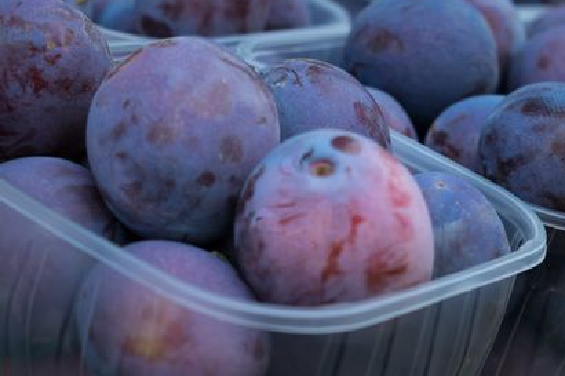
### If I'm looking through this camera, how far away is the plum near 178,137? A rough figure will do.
About 33 centimeters.

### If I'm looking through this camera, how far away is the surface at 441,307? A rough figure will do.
About 33 centimeters.

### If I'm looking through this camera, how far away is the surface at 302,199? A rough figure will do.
About 33 centimeters.

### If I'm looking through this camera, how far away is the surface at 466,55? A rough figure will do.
About 44 centimeters.

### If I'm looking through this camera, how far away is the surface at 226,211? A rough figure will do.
About 34 centimeters.

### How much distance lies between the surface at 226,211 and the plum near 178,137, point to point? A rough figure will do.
About 2 centimeters.

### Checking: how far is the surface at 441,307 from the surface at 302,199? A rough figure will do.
About 4 centimeters.

